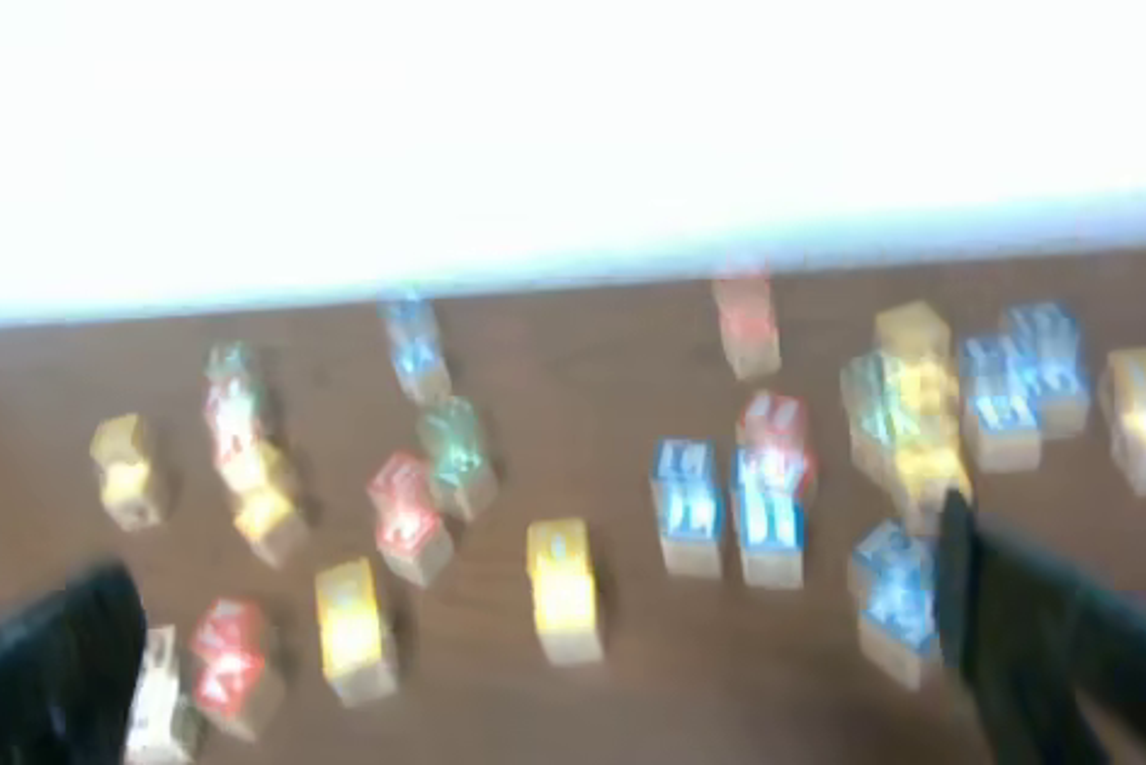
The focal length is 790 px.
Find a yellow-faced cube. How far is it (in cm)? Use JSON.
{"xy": [911, 329], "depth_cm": 52.3}
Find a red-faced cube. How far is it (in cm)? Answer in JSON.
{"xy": [236, 693], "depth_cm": 38.9}
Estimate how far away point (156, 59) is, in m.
0.625
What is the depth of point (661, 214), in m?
0.610
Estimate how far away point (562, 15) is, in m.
0.537
